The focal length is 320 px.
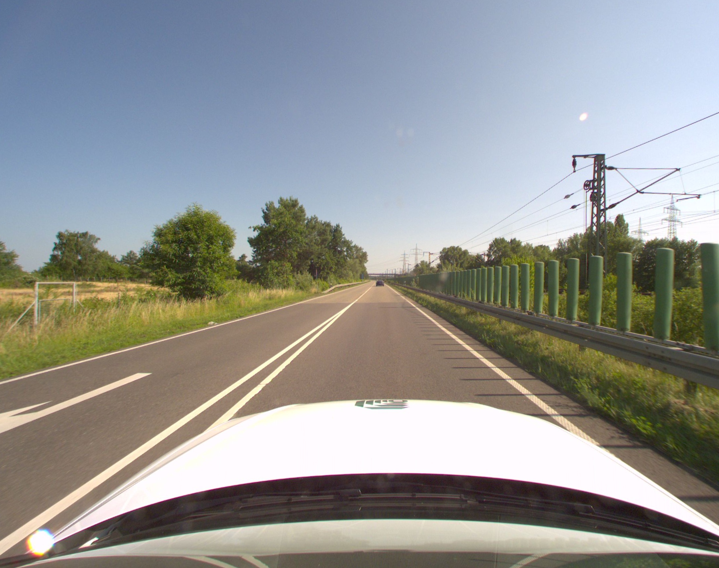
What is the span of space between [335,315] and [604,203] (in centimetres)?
1582

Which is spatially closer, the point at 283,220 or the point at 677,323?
the point at 677,323

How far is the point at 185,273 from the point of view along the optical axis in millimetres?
17023

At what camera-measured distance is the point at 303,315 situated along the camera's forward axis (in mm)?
14267

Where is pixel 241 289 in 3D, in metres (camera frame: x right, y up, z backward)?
(-8.37, -0.34, -23.54)

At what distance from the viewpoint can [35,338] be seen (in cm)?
830

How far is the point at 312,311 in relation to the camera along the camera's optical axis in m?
16.0

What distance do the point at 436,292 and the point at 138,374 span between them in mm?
18451

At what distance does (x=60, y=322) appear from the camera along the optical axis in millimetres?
10876

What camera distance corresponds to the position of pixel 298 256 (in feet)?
124

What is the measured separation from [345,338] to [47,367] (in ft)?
19.1

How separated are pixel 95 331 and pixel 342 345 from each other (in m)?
7.53

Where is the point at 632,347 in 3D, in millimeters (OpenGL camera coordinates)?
(3683, -847, -4159)

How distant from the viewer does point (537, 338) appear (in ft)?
22.6

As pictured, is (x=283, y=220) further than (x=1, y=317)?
Yes

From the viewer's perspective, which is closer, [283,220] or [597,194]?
[597,194]

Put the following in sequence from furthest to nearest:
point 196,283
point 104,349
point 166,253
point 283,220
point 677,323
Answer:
point 283,220 > point 196,283 > point 166,253 > point 104,349 > point 677,323

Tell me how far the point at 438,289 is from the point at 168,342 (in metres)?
15.2

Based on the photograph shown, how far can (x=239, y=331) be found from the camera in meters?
10.1

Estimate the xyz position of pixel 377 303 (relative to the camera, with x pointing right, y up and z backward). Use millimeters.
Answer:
(1209, -1199, -20706)

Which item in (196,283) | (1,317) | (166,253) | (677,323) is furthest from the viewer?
(196,283)

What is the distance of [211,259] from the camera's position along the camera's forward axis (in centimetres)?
1776

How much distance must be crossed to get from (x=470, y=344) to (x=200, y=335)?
7527 millimetres
